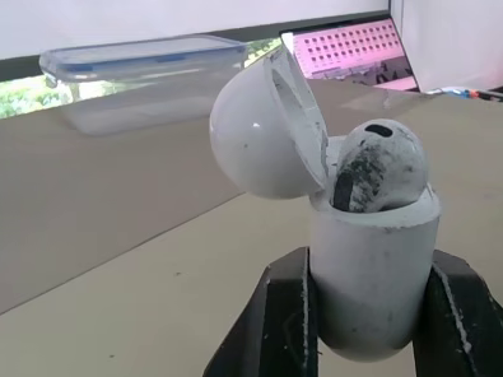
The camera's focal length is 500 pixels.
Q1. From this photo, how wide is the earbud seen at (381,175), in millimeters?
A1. Side to side, the width of the earbud seen at (381,175) is about 14 millimeters.

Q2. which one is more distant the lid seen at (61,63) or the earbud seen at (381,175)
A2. In this photo, of the lid seen at (61,63) and the earbud seen at (381,175), the more distant one is the lid.

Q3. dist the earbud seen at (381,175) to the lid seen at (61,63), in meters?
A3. From the earbud seen at (381,175) to the lid seen at (61,63) it is 0.501 meters.

